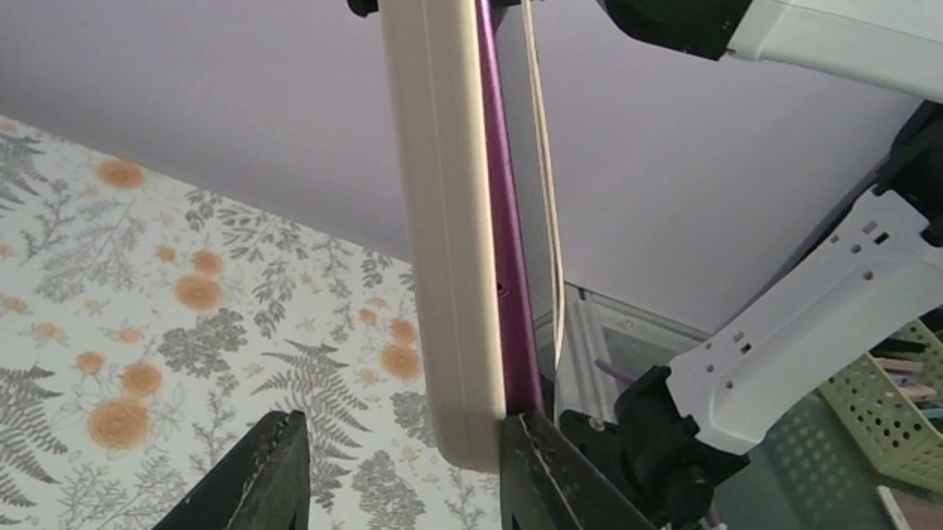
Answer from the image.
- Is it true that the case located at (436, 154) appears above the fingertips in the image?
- yes
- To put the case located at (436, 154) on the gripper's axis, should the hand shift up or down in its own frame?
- up
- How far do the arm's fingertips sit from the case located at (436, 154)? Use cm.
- 4 cm
